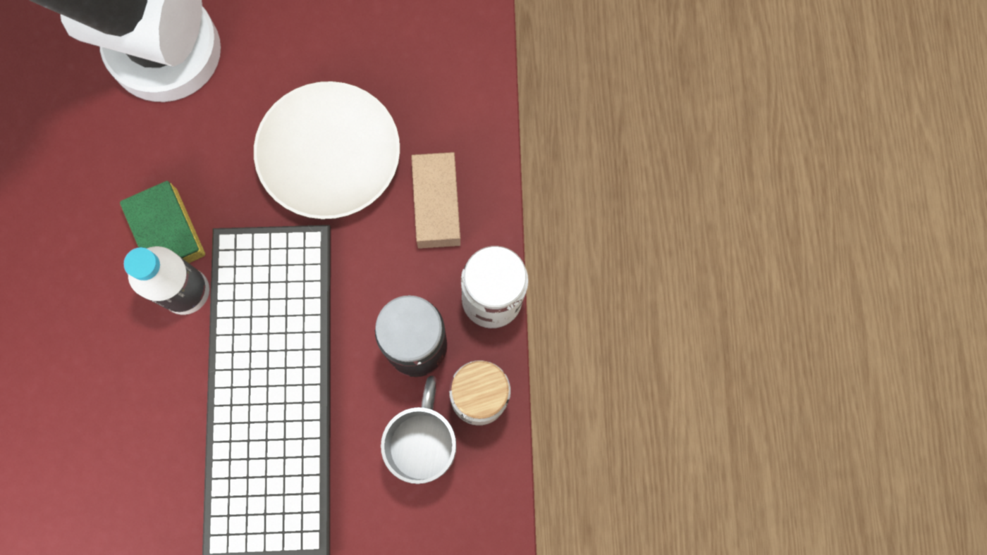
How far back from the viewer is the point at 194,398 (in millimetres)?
940

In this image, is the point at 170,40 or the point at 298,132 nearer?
the point at 170,40

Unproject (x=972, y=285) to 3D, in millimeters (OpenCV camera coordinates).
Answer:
(1052, 18, 1902)

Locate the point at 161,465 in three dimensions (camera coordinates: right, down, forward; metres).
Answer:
(-0.354, 0.201, 0.924)

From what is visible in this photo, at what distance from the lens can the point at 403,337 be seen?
822 millimetres

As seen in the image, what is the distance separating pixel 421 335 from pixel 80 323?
1.342 ft

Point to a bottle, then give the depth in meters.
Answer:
[166, 279], 0.857 meters

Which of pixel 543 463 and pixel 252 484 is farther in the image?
pixel 543 463

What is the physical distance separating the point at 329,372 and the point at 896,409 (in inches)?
54.34

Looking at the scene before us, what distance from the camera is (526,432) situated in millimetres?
943

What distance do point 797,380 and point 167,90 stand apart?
4.600 ft

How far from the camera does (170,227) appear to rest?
949mm

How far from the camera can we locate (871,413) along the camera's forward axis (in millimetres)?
1835

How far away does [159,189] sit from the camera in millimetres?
958

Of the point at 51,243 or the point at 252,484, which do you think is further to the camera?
the point at 51,243

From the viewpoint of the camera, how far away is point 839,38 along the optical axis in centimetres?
201.9

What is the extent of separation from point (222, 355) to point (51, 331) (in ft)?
0.640

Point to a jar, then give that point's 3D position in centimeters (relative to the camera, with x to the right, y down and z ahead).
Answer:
(412, 335), at (-7.7, 5.5, 82.2)

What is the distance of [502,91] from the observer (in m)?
1.027
